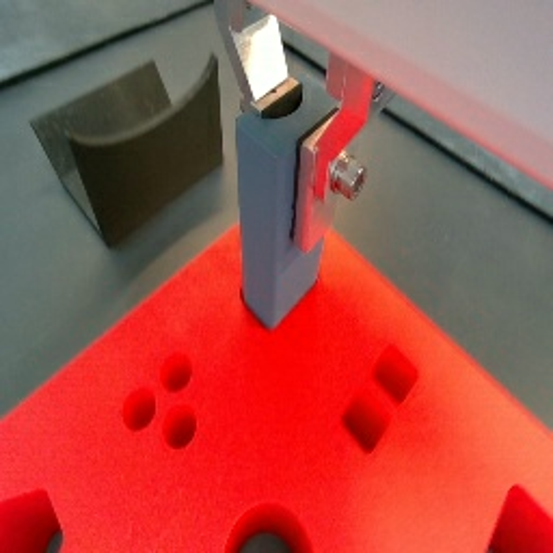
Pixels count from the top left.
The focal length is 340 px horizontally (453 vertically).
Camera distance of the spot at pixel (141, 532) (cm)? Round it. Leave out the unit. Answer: 13
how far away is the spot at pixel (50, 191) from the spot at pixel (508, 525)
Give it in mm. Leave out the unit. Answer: 355
